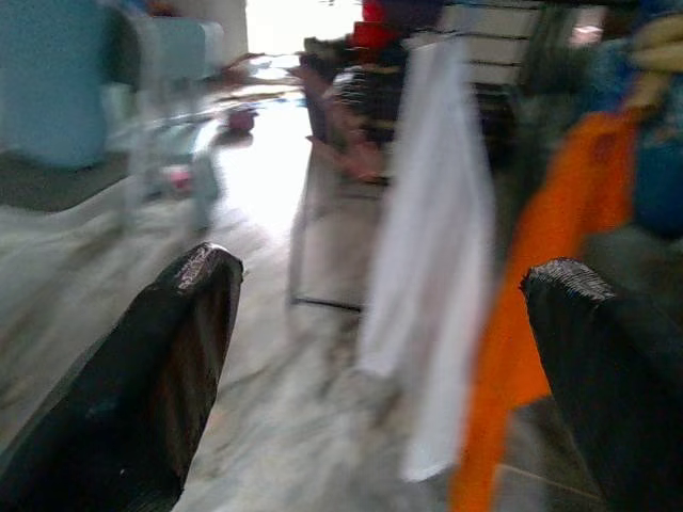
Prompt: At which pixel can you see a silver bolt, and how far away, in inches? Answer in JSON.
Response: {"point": null, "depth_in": null}

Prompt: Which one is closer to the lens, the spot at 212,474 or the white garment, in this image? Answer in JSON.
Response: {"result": "white garment"}

